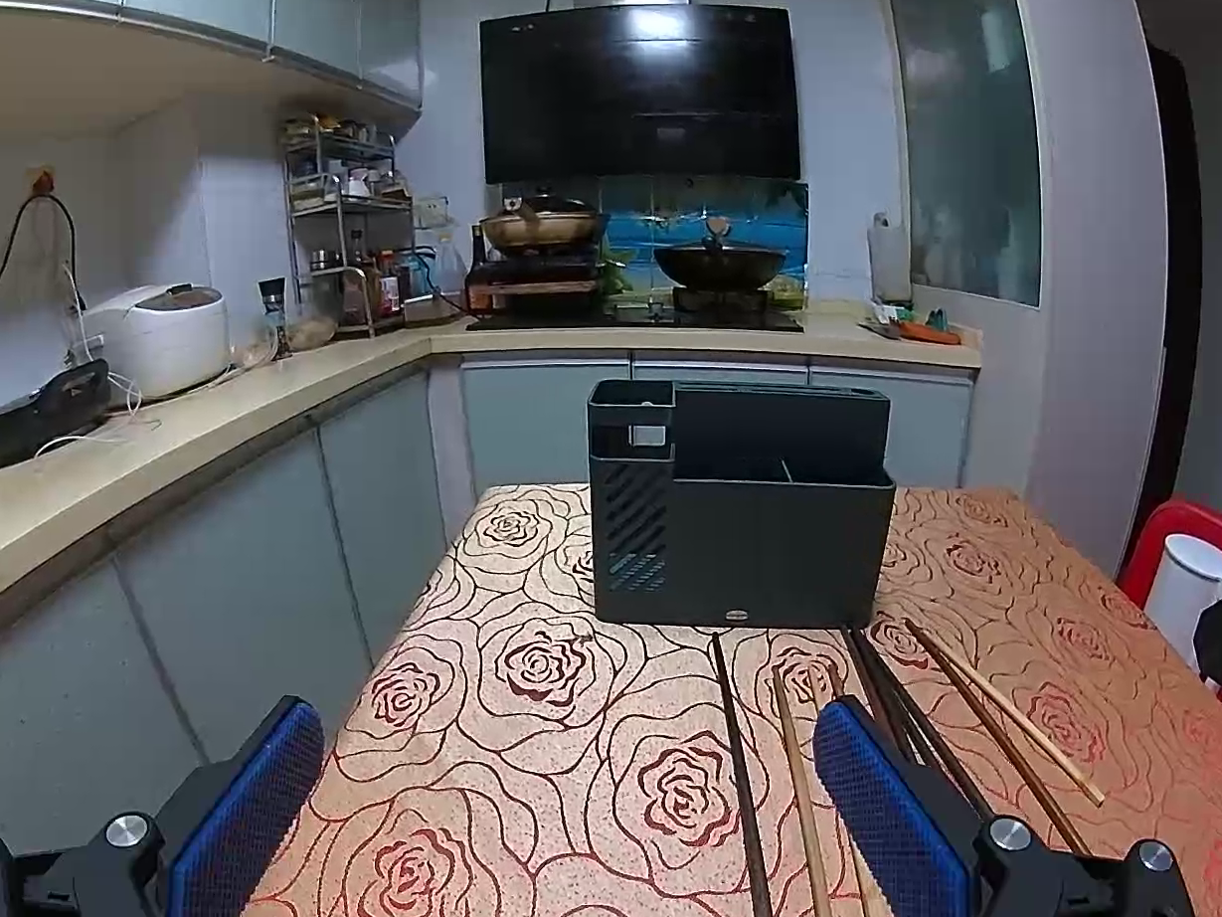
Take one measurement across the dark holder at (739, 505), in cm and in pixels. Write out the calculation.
True span ≈ 16.8 cm
Opposite edges: (735, 622), (743, 387)
Span in the image = √((743 − 735)² + (622 − 387)²) = 235 px
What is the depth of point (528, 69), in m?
1.31
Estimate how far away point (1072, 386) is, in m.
0.78
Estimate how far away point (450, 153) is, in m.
1.57
